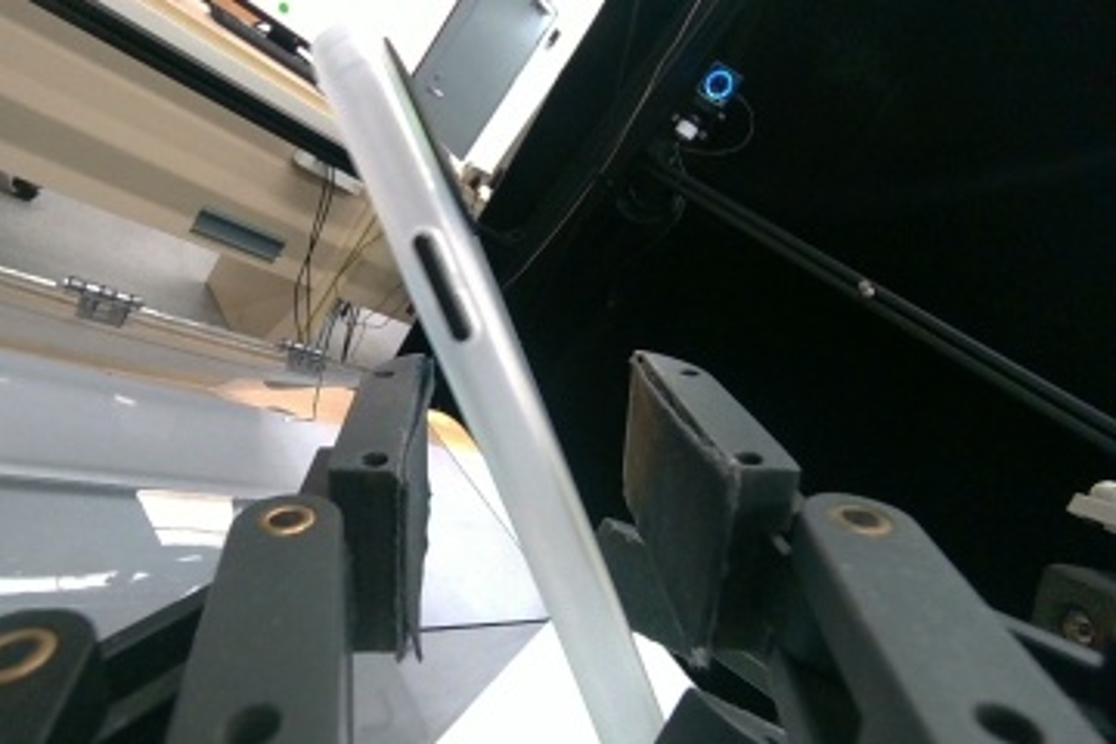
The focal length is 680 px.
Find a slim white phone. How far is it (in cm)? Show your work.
Location: (401, 162)
Opposite edges: (456, 398), (525, 369)
Apparent size = √((525 - 456)² + (398 - 369)²) = 75 px
Physical size ≈ 1.0 cm
Depth = focal length × physical size / apparent size = 680 × 1.0 / 75 = 9.1 cm
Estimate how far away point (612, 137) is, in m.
1.385
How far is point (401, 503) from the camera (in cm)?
7.6
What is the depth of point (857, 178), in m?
1.149
